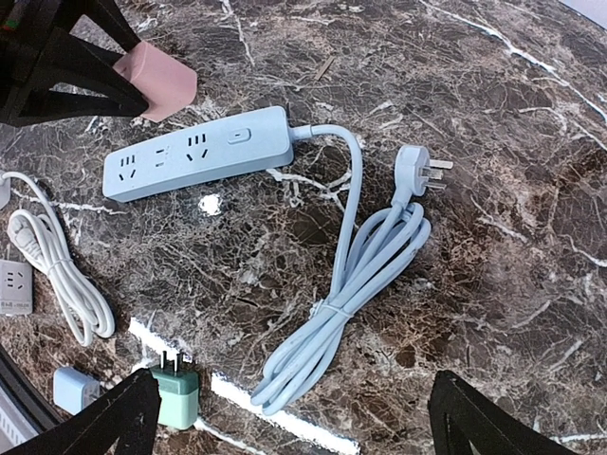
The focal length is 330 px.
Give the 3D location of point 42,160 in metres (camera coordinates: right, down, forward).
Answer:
(-0.320, -0.086, 0.320)

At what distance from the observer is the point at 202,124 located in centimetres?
25.0

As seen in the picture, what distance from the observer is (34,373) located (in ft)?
0.872

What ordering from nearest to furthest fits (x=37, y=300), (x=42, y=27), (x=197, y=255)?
(x=42, y=27), (x=197, y=255), (x=37, y=300)

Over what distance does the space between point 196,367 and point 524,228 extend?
11.40 inches

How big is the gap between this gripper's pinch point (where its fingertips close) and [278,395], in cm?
10.7

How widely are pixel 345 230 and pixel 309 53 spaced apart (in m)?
0.186

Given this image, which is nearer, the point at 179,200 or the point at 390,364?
the point at 390,364

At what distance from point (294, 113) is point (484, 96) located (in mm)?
175

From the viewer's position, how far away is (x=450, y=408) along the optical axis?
7.9cm

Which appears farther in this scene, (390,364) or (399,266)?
(390,364)

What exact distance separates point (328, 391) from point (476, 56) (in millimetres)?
329

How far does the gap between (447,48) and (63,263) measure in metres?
0.426

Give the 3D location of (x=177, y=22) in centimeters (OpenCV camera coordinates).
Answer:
(-14.2, -25.0, 32.2)

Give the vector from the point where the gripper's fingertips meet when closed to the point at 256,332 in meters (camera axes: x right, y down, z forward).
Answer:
(-0.029, 0.027, 0.145)

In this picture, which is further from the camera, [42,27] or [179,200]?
[179,200]

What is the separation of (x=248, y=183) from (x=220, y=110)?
0.081m

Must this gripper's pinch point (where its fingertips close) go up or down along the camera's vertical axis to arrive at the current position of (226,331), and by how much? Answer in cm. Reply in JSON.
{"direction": "down", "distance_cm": 2.9}

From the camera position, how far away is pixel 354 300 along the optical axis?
7.60 inches

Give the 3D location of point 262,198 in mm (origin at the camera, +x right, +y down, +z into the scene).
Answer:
(-26, -24, 258)

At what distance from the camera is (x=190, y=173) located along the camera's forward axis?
24.3 centimetres

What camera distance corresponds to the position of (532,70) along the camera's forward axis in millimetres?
240

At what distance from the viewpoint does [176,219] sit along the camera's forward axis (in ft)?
0.878

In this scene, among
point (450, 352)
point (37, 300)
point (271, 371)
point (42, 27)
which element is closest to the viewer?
point (42, 27)

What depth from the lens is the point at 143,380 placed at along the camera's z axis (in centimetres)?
8.5

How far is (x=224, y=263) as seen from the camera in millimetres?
253

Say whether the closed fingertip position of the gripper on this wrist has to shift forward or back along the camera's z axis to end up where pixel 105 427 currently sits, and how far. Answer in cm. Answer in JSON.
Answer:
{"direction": "back", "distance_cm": 3.2}
